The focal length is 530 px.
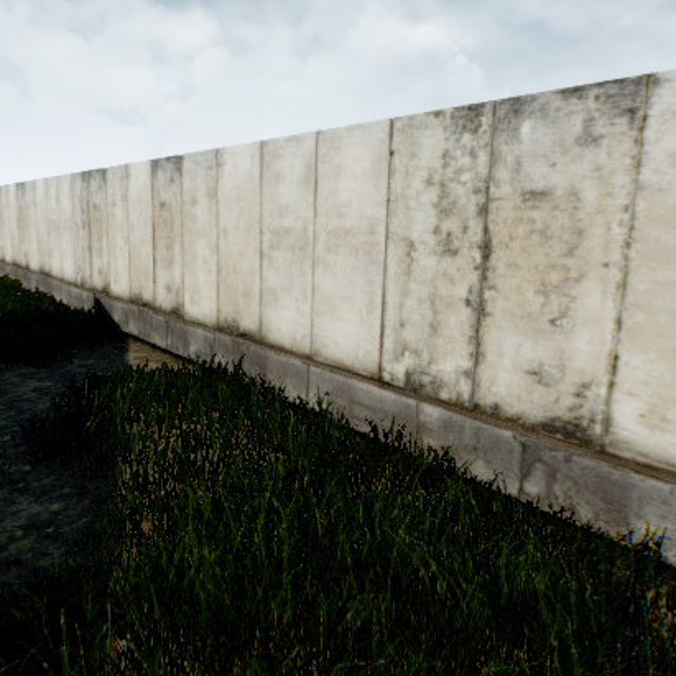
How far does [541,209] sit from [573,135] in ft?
2.06

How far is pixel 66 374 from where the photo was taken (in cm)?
889

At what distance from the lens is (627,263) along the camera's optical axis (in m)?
4.15

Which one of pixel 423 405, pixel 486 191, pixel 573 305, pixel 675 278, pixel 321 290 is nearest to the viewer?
pixel 675 278

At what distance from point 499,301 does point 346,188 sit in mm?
2375

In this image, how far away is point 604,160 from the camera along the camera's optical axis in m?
4.16

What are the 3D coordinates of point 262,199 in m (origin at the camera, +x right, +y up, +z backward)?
(-1.10, 2.01, -7.45)

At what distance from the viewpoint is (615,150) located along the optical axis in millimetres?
4091

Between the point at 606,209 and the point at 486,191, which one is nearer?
the point at 606,209

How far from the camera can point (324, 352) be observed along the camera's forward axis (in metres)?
6.86

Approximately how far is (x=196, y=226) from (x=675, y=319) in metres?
7.19

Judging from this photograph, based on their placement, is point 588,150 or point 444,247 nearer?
point 588,150

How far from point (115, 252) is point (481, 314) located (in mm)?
9320

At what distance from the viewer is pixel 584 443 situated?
4582mm

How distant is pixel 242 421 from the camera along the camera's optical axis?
652 centimetres

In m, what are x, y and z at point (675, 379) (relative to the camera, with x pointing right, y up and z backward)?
(2.50, -0.29, -4.03)

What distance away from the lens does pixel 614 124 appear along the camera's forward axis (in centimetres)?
408

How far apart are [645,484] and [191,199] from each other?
765 cm

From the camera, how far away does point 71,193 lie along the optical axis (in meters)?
13.5

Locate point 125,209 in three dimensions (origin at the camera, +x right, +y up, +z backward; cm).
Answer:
(-457, 278, -1101)

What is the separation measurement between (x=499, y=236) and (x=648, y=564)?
2.81 metres

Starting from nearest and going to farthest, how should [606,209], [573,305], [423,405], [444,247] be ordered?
[606,209] < [573,305] < [444,247] < [423,405]

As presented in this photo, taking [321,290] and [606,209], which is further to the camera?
[321,290]
